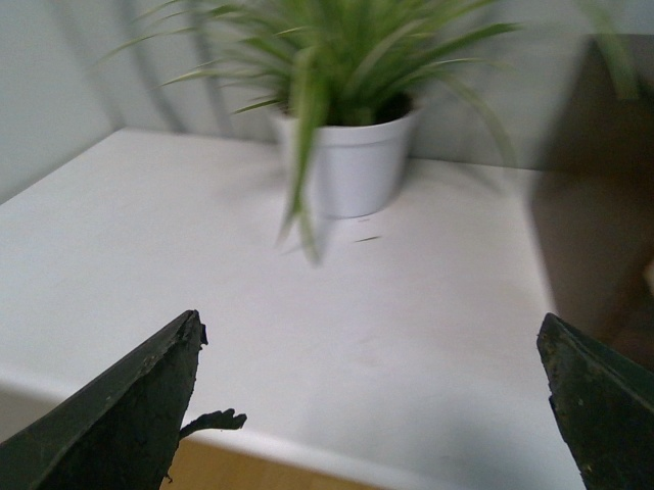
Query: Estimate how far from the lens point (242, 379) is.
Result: It's 356 millimetres away.
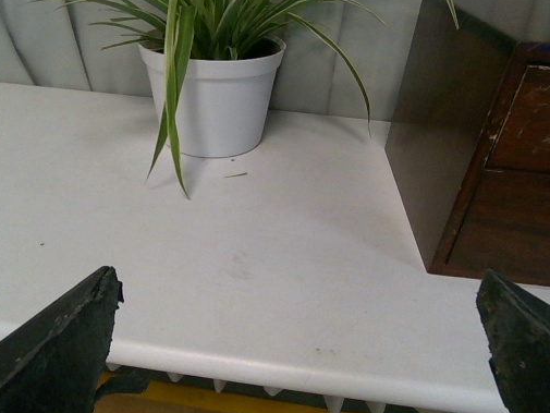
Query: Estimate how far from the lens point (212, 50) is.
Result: It's 512 millimetres away.
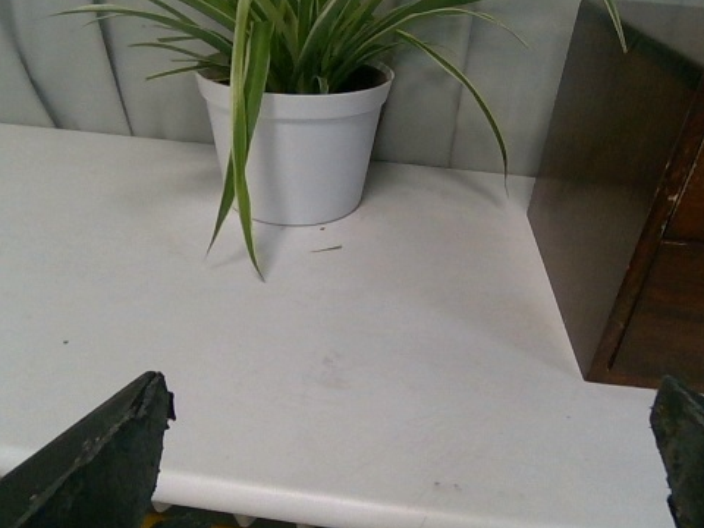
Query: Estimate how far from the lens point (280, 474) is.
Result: It's 324 millimetres away.
